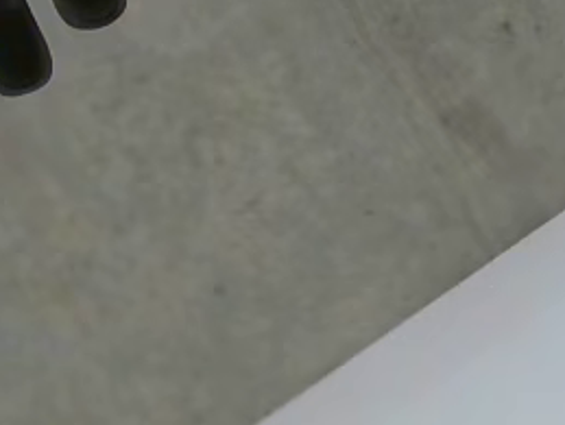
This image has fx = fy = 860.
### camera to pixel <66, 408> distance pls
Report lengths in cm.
62.8 cm

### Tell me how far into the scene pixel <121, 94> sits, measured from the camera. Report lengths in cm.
63.8 cm

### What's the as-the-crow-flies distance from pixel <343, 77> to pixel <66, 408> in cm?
32.3 cm

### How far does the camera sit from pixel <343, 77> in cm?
66.8 cm

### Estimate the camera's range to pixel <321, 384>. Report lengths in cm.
64.4 cm

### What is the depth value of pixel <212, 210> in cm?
64.9 cm

